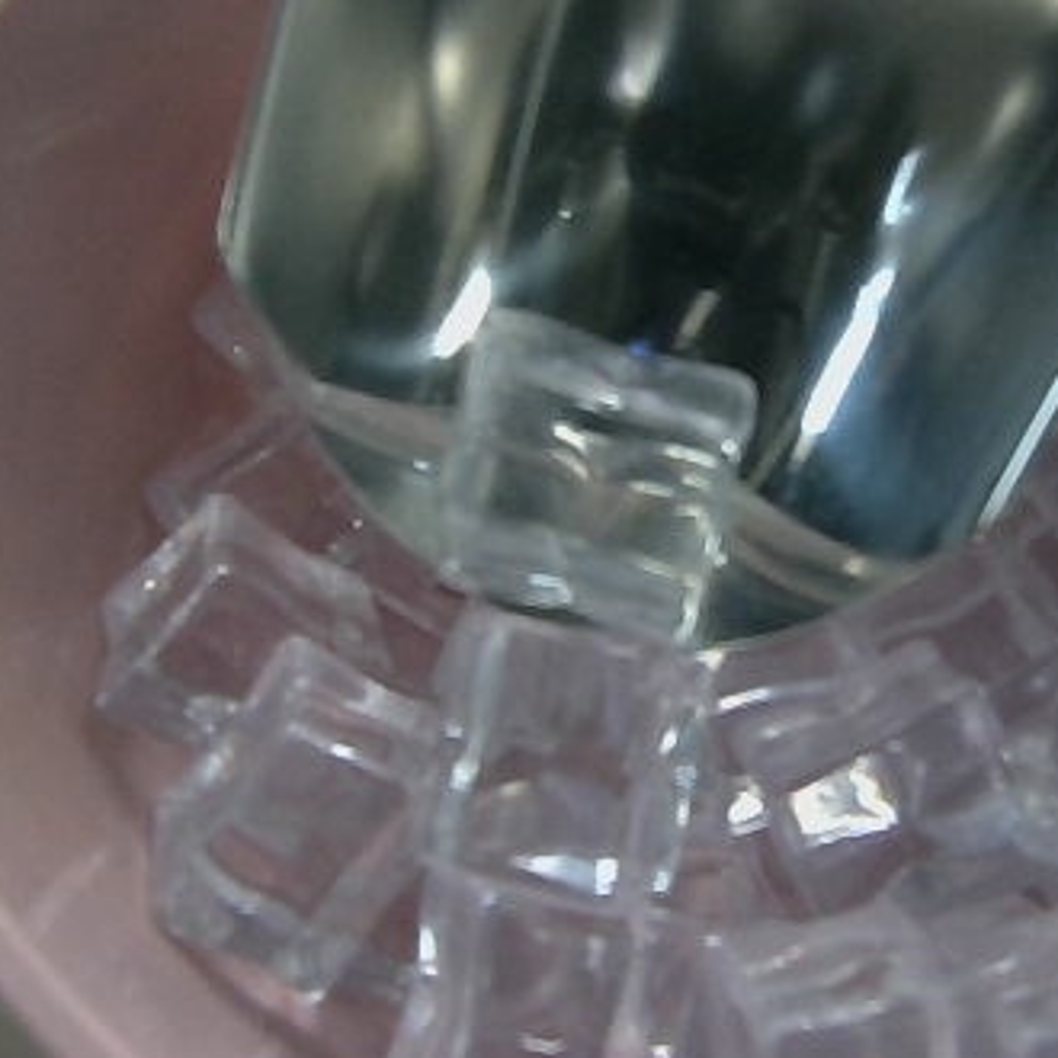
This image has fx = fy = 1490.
Judging from the image, how far is the ice located at (572, 530) from the pink bowl located at (8, 376) (inches)?
=> 2.8 inches
What's the ice located at (572, 530)'s width (inches)?
=> 1.3 inches
Tell me the distance from the viewpoint to the pink bowl located at (8, 376). (Unit: inches)
=> 7.0 inches
